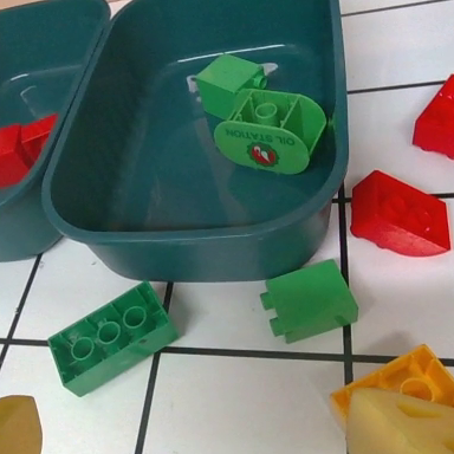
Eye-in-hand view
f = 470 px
What's the approach-axis offset to the long green lego located at (x=112, y=338) from the fingertips? (Unit: centimeters) No need to be exact. Reply in plain English.
14cm more.

From the tips of the fingers, how far is it to the red lego located at (x=10, y=153)? (Unit: centimeters) No need to be exact. Reply in plain English.
Estimated at 30cm.

